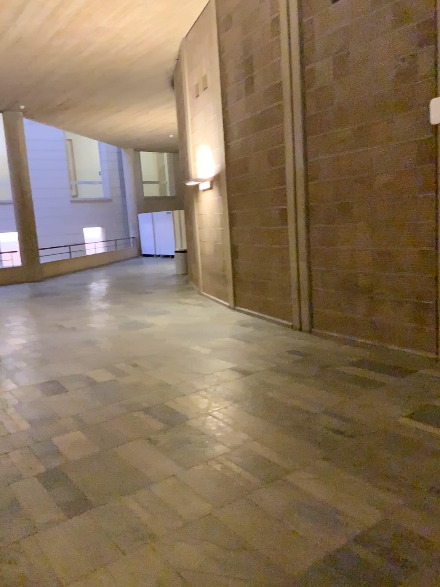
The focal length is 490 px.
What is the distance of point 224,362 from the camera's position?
4.98m

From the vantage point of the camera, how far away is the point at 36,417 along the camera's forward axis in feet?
12.6

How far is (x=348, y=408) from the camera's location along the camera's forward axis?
11.9ft

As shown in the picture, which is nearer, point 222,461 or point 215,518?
point 215,518

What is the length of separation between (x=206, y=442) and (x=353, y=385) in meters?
1.49

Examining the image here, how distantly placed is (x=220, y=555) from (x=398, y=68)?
4.33 meters

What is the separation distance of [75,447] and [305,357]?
8.26 feet

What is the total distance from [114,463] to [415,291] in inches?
127

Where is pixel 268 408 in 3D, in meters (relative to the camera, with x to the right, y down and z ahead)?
(0.38, 0.93, 3.74)

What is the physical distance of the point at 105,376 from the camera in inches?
188

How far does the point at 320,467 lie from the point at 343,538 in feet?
2.03

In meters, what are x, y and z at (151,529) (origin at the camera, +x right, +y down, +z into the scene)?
(-0.33, 1.18, 2.36)

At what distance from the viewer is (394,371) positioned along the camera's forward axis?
14.2ft

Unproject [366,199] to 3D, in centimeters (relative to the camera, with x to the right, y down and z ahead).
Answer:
(151, -90, 499)

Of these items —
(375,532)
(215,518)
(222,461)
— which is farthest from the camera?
(222,461)

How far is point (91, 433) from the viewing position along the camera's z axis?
3.48 m

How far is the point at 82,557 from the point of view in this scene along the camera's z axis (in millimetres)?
2199

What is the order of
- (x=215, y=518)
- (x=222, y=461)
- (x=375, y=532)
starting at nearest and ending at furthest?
(x=375, y=532) → (x=215, y=518) → (x=222, y=461)

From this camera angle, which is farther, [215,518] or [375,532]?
[215,518]

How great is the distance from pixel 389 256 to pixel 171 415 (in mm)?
2689

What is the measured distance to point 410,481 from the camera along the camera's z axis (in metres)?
2.63

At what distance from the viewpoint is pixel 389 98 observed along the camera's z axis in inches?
183
